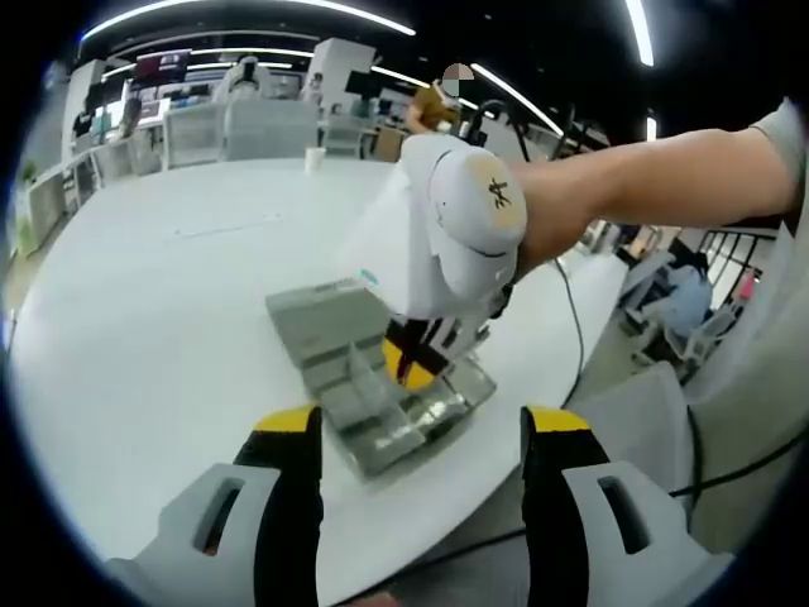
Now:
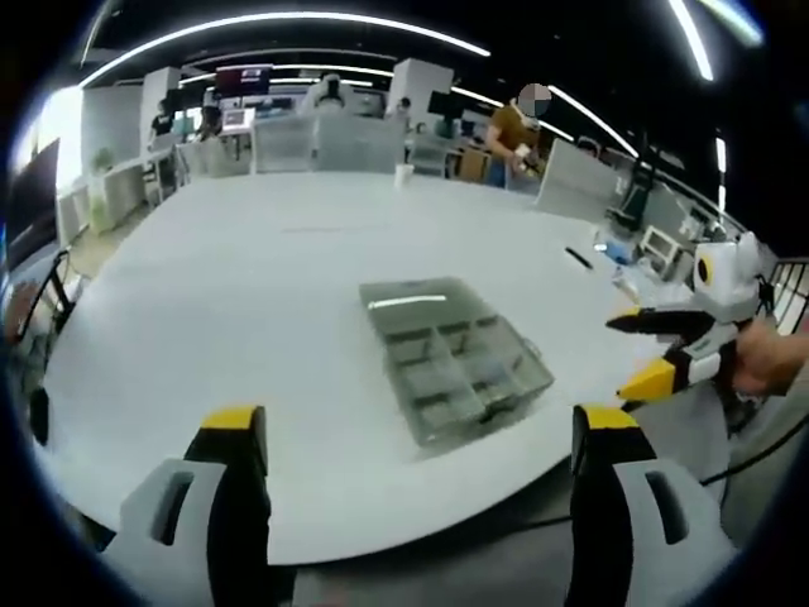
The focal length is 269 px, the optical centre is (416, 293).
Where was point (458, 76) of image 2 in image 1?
[379, 55]
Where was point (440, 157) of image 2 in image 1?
[355, 137]
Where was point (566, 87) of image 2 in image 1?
[491, 67]
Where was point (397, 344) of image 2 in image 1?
[313, 366]
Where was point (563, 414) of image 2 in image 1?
[508, 415]
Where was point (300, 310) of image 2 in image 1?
[205, 335]
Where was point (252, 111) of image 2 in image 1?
[167, 101]
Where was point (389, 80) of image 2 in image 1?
[309, 60]
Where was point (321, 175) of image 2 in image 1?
[230, 165]
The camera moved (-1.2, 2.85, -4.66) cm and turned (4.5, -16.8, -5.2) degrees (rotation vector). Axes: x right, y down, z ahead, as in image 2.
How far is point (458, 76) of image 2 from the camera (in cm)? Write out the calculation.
In image 1: (379, 55)
Lens distortion: too large to triangulate
Depth by eye ≈ 367.0 cm
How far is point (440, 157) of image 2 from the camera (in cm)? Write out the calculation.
In image 1: (355, 137)
Lens distortion: too large to triangulate
Depth by eye ≈ 271.3 cm
